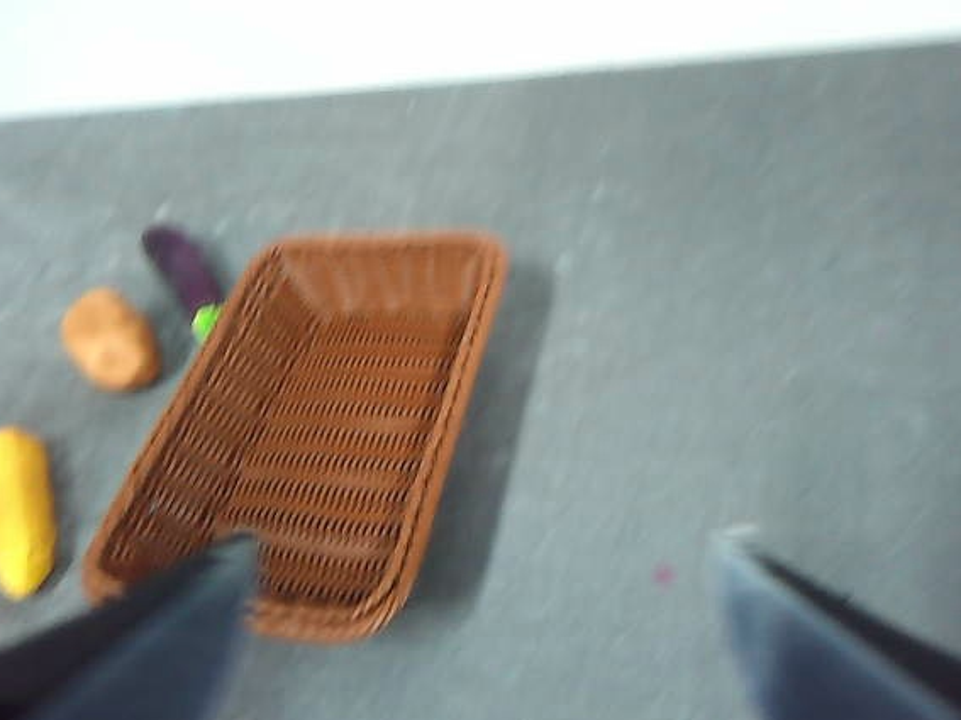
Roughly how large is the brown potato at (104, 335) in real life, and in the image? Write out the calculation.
Real span ≈ 7.8 cm
Edges: (73, 304), (151, 382)
Span in the image = √((151 − 73)² + (382 − 304)²) = 110 px
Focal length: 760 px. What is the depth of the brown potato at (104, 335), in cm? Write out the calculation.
Distance from the camera = focal length × real span ÷ span in the image = 760 × 7.8 ÷ 110 = 53.9 cm
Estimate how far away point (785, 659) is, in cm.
10.9
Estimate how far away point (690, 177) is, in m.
0.600
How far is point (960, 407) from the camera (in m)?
0.437
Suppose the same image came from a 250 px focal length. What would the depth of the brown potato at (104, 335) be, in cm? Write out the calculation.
Distance from the camera = focal length × real span ÷ span in the image = 250 × 7.8 ÷ 110 = 17.7 cm
